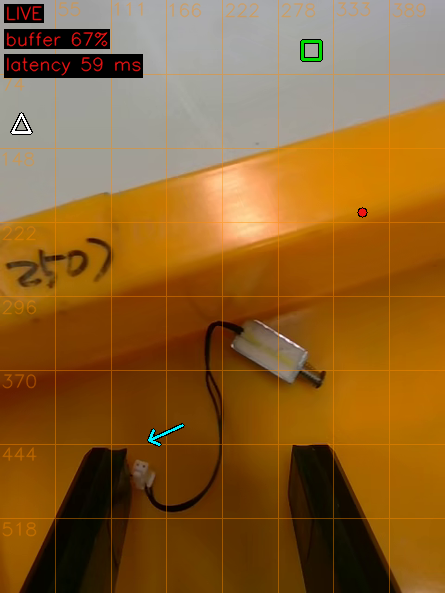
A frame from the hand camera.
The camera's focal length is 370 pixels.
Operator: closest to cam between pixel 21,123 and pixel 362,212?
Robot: pixel 362,212
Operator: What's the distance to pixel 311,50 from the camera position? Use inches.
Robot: about 5.3 in
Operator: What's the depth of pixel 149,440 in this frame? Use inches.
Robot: about 4.5 in
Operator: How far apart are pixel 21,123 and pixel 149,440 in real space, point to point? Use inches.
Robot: about 4.8 in
